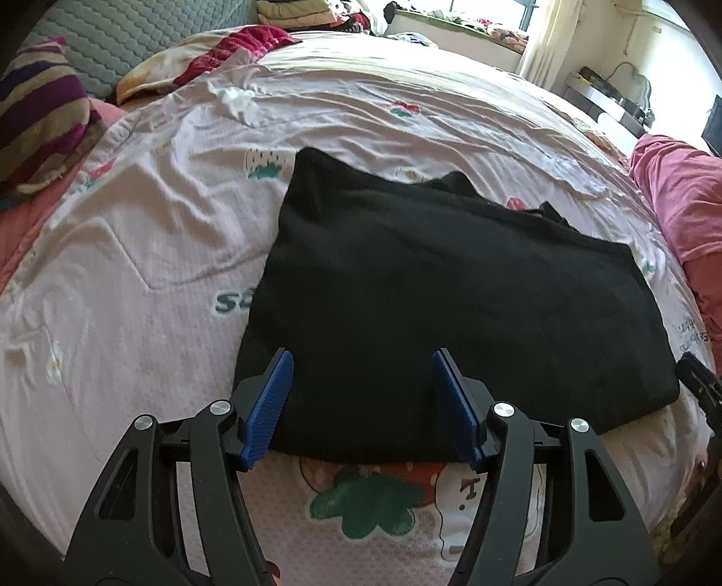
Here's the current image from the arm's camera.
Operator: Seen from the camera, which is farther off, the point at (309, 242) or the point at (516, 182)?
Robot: The point at (516, 182) is farther.
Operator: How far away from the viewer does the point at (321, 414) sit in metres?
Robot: The depth is 0.122 metres.
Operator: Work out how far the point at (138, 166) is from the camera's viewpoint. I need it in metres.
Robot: Maybe 0.206 metres.
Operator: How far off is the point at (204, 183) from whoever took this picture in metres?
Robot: About 0.233 metres.
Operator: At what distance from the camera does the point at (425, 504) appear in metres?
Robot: About 0.109 metres.
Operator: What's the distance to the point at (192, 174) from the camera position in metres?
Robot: Somewhere near 0.237 metres.
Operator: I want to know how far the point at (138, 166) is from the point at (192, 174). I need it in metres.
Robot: Around 0.069 metres, point to point.
